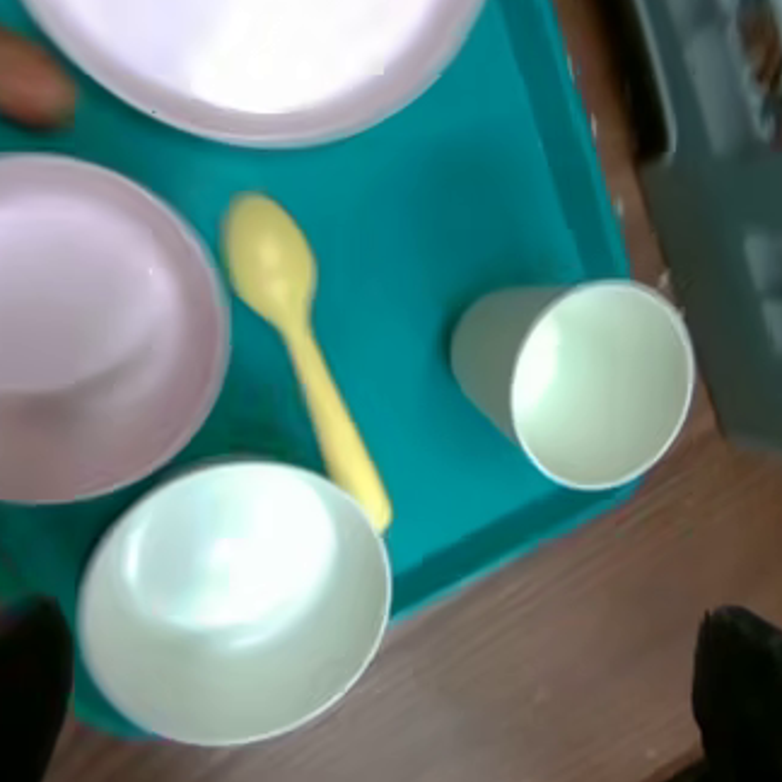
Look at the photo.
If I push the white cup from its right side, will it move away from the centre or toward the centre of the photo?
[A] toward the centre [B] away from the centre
[A] toward the centre

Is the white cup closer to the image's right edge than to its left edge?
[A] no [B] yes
[B] yes

